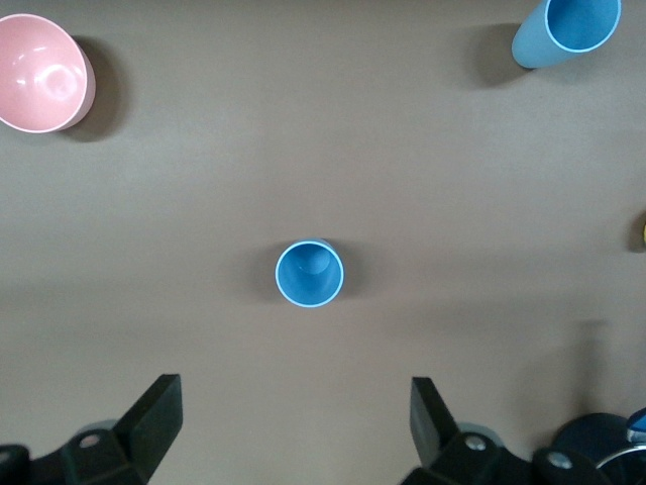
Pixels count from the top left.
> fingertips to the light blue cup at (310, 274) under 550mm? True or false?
true
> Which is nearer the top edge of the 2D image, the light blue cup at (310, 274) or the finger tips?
the light blue cup at (310, 274)
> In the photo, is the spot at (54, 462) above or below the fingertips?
below
